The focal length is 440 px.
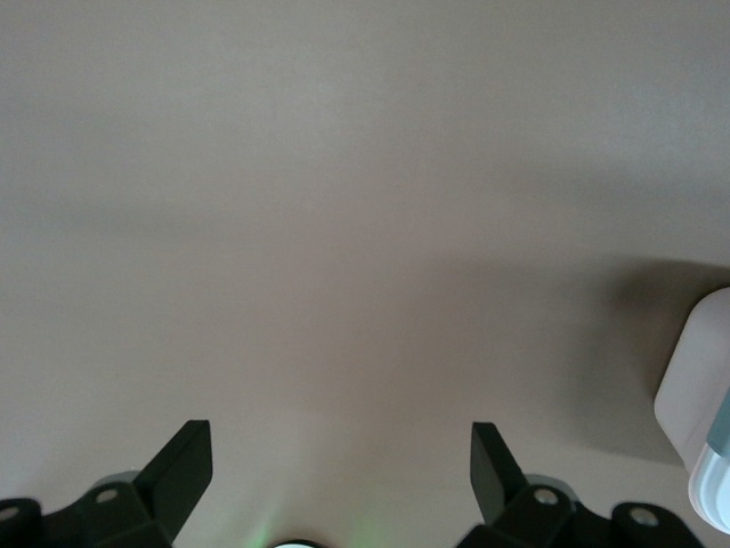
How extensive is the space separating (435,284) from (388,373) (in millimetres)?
137

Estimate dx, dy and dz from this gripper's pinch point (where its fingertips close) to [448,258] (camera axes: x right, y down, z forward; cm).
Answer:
(10.4, -8.6, 35.4)

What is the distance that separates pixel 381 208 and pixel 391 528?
48.0cm

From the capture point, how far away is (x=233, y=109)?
0.49 meters

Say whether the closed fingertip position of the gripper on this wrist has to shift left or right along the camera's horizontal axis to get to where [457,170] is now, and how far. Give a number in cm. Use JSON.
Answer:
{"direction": "right", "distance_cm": 10.8}

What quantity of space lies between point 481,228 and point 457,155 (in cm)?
8.6

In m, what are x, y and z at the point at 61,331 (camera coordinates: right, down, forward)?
(-0.434, 0.074, 0.618)

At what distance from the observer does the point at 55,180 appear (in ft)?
1.79

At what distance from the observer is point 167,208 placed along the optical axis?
54.0 centimetres

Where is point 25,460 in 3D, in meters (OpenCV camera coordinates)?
(-0.552, 0.292, 0.706)

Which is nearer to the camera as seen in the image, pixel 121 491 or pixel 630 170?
pixel 121 491

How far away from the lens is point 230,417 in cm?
63.0

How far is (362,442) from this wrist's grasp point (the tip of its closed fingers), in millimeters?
482

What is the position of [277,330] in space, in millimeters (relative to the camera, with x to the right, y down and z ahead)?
(-118, 67, 576)

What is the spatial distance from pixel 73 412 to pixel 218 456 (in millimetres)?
231

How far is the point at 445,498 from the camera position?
631 mm

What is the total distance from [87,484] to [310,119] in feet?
2.23

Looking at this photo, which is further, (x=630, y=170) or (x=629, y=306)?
(x=629, y=306)

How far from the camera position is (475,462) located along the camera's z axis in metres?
0.15

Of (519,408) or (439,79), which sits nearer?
(439,79)

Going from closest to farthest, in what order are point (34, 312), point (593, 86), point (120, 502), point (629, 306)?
point (120, 502) < point (593, 86) < point (629, 306) < point (34, 312)

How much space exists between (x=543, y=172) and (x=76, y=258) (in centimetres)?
58.8

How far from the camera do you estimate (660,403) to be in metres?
0.52

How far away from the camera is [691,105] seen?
0.44 metres

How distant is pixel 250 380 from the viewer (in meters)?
0.61

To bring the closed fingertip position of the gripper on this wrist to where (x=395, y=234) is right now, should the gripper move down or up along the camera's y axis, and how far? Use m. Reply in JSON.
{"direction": "up", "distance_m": 0.114}

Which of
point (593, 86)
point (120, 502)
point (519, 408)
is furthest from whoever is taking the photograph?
point (519, 408)
